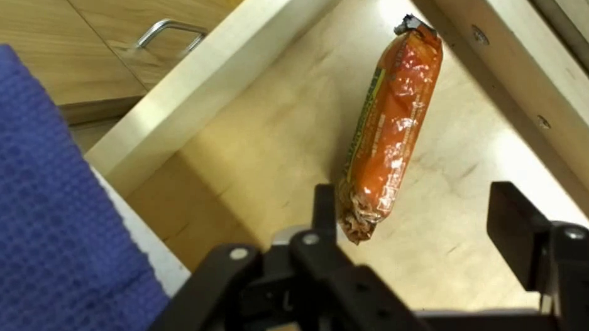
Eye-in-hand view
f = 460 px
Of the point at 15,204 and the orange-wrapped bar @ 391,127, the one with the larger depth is the orange-wrapped bar @ 391,127.
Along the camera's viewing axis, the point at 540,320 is three inches out.
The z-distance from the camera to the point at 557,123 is eight inches.
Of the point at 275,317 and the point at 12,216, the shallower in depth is the point at 275,317.
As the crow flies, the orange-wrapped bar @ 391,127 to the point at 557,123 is three inches.
